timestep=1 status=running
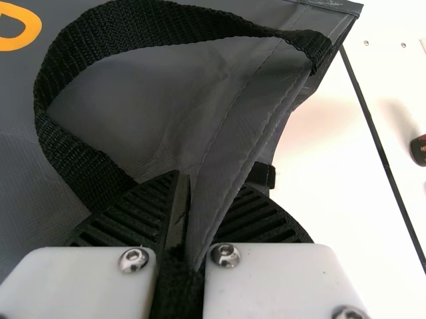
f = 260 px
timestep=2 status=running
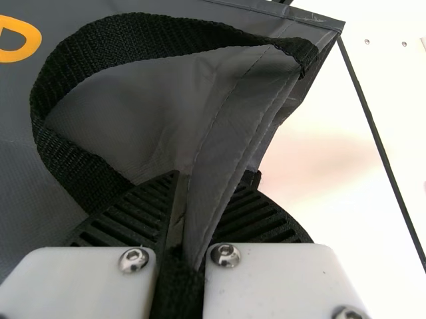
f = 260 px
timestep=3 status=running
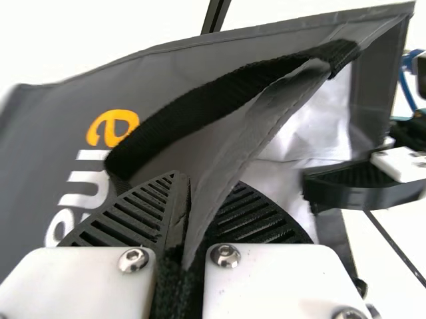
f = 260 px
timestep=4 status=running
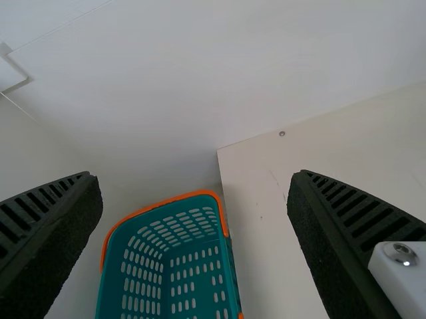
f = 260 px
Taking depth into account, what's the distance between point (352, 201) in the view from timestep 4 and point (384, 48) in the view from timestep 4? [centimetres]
56.6
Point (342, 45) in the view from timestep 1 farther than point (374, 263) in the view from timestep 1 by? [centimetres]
12.5
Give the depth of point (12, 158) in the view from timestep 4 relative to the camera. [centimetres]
50.3
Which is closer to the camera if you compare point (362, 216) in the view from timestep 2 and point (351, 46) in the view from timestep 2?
point (362, 216) in the view from timestep 2
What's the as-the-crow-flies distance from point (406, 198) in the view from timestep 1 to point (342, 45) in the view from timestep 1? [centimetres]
32.5
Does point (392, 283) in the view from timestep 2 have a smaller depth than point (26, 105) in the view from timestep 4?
yep
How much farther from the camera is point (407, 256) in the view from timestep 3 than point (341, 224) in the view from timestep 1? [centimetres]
9.3
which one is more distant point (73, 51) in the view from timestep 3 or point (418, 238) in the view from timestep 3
point (418, 238) in the view from timestep 3
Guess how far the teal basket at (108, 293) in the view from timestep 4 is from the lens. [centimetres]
47.7
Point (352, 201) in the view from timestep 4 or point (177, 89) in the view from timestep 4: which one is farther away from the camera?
point (177, 89) in the view from timestep 4
